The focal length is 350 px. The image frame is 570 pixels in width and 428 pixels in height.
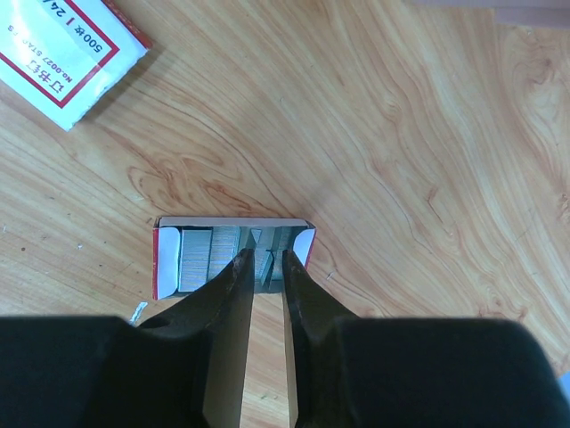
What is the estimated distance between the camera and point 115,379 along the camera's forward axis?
3.3 cm

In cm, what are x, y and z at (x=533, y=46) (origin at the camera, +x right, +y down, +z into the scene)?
(11.6, -7.6, 15.8)

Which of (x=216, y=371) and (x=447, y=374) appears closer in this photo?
(x=447, y=374)

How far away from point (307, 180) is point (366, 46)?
60 mm

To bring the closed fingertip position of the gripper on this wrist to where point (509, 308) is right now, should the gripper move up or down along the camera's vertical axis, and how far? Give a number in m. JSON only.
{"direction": "down", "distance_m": 0.052}

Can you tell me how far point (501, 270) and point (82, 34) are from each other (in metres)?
0.262

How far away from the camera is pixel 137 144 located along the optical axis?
0.133 m

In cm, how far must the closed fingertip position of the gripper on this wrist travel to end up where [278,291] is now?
3.2

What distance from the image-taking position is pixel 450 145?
17.2cm

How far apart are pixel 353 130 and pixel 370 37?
3.7 cm

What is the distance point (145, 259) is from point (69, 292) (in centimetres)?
3.7

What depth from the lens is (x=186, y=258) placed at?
15.0cm

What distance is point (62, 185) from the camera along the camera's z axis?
5.21 inches

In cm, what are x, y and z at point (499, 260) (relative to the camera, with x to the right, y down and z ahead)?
(14.3, 3.2, 22.6)

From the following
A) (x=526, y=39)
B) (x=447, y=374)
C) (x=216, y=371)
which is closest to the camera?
(x=447, y=374)

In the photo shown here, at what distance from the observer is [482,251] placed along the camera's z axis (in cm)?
21.7

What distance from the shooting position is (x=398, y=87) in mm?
150

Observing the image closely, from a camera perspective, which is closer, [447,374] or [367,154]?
[447,374]

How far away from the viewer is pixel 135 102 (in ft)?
0.412

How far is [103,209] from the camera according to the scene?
0.462ft

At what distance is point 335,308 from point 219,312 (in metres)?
0.028

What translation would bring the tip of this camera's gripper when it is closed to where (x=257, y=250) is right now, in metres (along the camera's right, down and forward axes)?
(-0.005, -0.002, 0.010)

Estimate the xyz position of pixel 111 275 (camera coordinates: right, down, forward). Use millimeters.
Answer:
(-77, 29, 156)

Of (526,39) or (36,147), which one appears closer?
(36,147)

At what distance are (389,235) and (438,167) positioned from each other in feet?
0.144

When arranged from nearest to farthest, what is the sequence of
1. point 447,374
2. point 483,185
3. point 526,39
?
point 447,374 < point 526,39 < point 483,185

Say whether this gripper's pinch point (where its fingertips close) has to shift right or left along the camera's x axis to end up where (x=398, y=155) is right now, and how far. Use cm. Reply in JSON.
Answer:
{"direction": "right", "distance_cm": 6.2}
